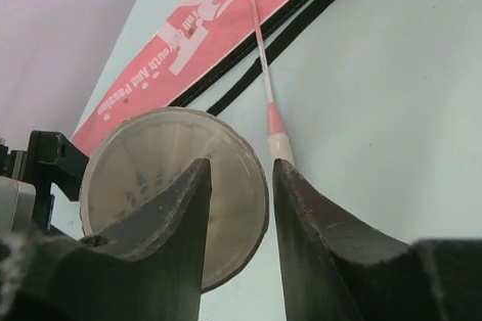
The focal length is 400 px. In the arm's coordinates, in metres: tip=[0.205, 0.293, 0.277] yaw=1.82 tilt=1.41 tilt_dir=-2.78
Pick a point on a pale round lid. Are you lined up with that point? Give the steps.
Pale round lid: at (152, 147)
Where the gripper would land, going straight down: (413, 262)
Offset right in the image ≈ -0.040 m
Offset up in the image ≈ 0.017 m
Image right, in the arm's axes = (cos(yaw), sin(yaw)) = (cos(1.82), sin(1.82)) = (-0.247, 0.969)
Image up, in the arm's axes = (-sin(yaw), cos(yaw)) = (-0.969, -0.247)
Move = offset right · image right + offset up · image up = -0.040 · (-0.247, 0.969) + 0.017 · (-0.969, -0.247) = (-0.007, -0.043) m
Goal = tip + move = (0.205, 0.293) + (-0.007, -0.043) = (0.198, 0.250) m
Length of the move = √((-0.007)² + (-0.043)²) = 0.044 m
Lined up (within 0.02 m)? 0.044 ≥ 0.02, so no
